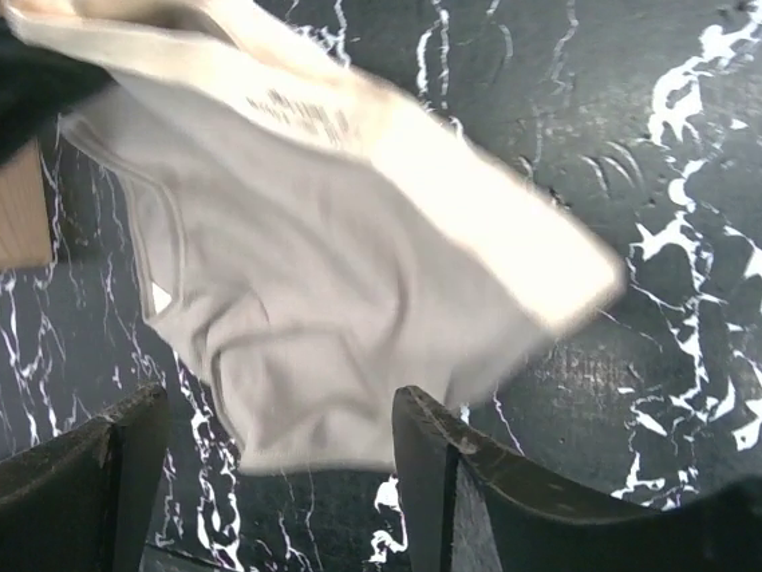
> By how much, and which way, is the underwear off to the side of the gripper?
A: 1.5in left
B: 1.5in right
B
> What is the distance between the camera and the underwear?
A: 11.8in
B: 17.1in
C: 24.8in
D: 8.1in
A
